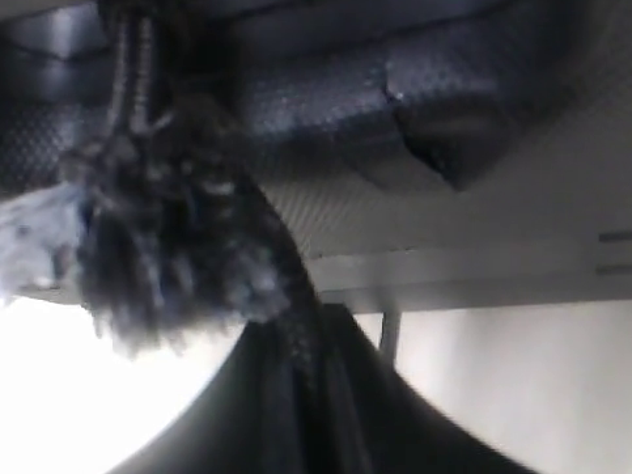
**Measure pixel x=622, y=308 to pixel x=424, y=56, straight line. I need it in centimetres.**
Roughly 18.1 cm.

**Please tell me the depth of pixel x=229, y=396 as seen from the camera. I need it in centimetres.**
Roughly 8.3 cm.

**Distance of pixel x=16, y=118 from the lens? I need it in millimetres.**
Roughly 120 mm.

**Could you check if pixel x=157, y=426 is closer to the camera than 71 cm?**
Yes.

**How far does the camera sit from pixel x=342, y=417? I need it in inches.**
Roughly 3.0 in.

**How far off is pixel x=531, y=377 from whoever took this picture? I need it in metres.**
Roughly 0.245 m.

